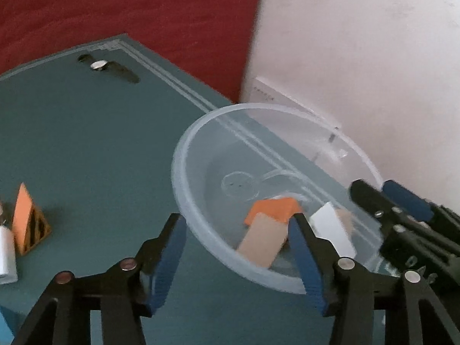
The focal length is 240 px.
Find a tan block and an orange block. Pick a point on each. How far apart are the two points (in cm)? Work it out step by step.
Tan block: at (263, 244), depth ~ 17.7 cm
Orange block: at (274, 208), depth ~ 19.7 cm
Difference across the image ~ 2.7 cm
Depth difference = 19.7 - 17.7 = 2.0 cm
Total distance = sqrt(difference across the image**2 + depth difference**2) = sqrt(2.7**2 + 2.0**2) = 3.4 cm
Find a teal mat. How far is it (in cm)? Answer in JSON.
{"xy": [85, 136], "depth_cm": 23.6}
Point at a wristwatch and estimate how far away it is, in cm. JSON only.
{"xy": [108, 66], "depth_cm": 35.0}
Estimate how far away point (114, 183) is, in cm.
20.3
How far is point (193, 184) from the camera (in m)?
0.197
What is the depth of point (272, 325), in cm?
14.2
